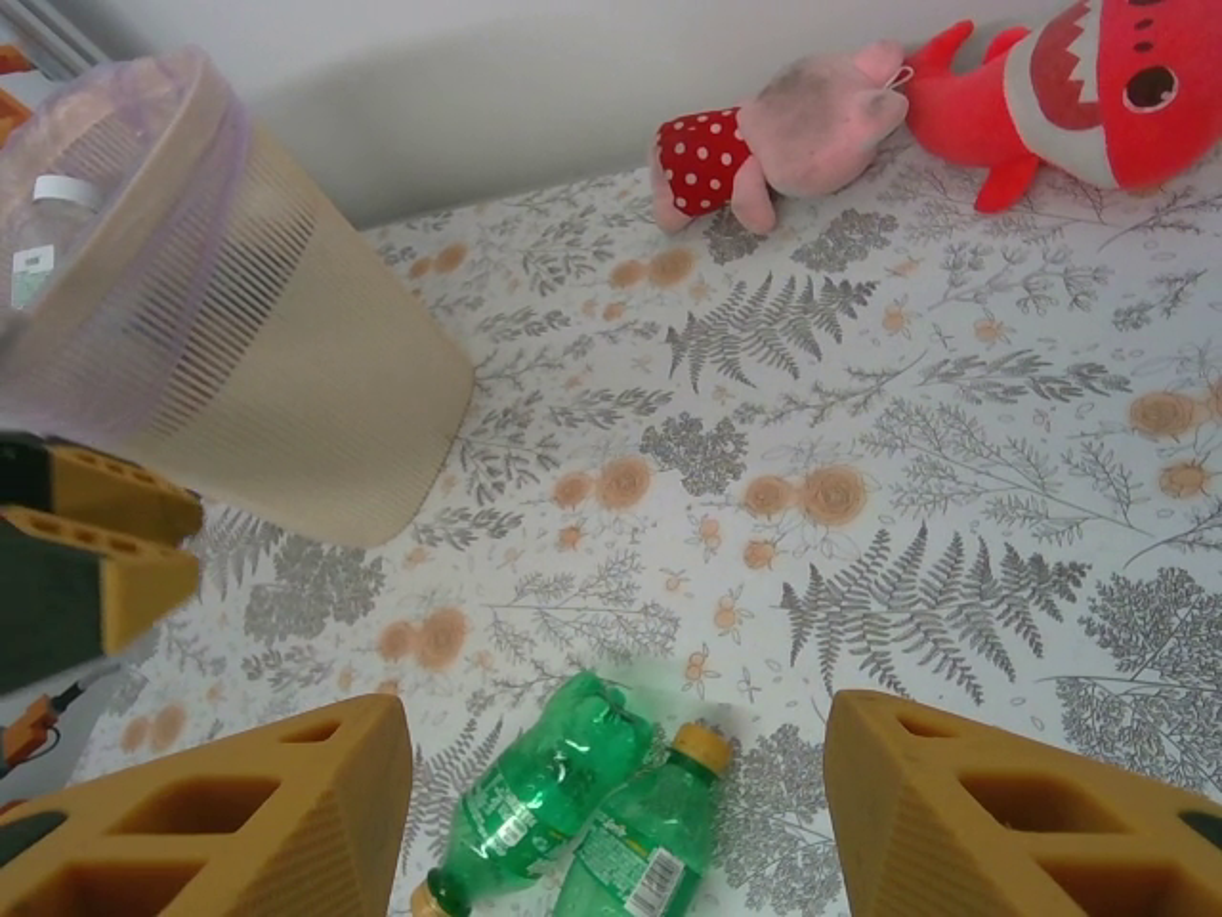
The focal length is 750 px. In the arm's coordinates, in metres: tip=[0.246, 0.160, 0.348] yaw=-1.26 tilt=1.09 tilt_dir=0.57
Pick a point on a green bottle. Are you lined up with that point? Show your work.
Green bottle: pixel (541, 791)
Spot straight below the gripper: (944, 878)
Gap right in the image ≈ -0.183 m
Gap up in the image ≈ 0.044 m
Image right, in the arm's axes = (cos(yaw), sin(yaw)) = (cos(-1.26), sin(-1.26)) = (0.306, -0.952)
Image up, in the arm's axes = (-sin(yaw), cos(yaw)) = (0.952, 0.306)
Move = gap right * image right + gap up * image up = -0.183 * (0.306, -0.952) + 0.044 * (0.952, 0.306) = (-0.014, 0.188) m
Goal = tip + move = (0.246, 0.160) + (-0.014, 0.188) = (0.232, 0.348) m
Distance to move = sqrt((-0.014)^2 + 0.188^2) = 0.189 m
Lined up (within 0.02 m)? 0.189 >= 0.02, so no
